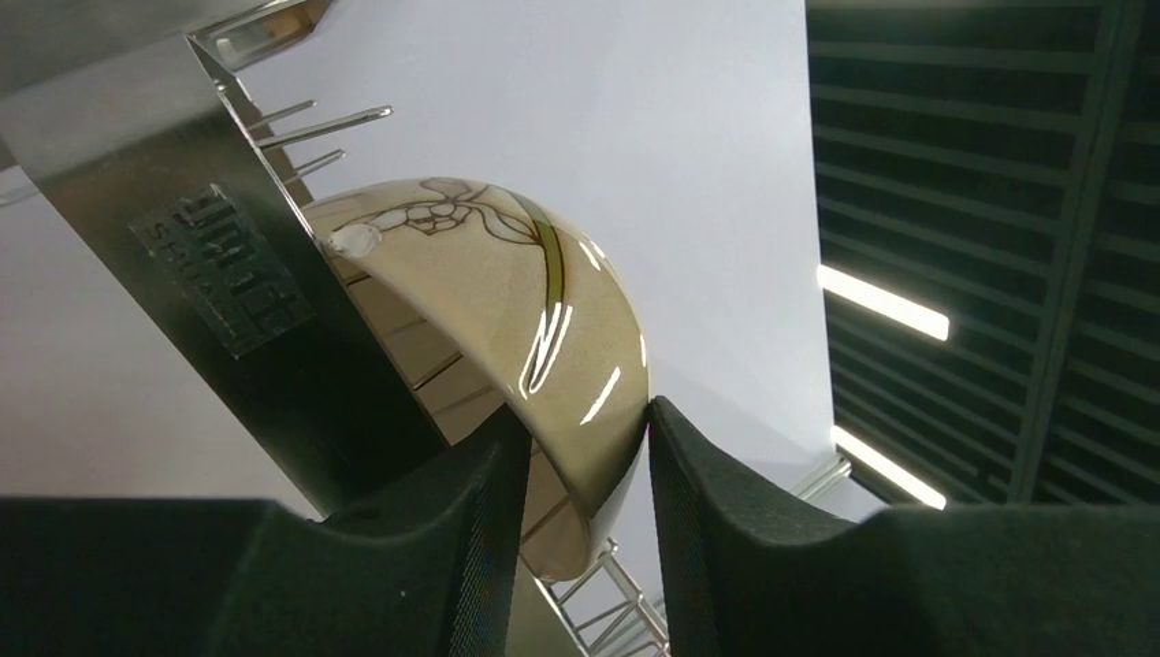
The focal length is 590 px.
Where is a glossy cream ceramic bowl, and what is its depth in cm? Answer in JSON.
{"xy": [480, 281], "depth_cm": 11.4}
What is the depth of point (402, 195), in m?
0.128
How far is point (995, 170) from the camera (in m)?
1.653
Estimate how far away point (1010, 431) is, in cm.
207.6
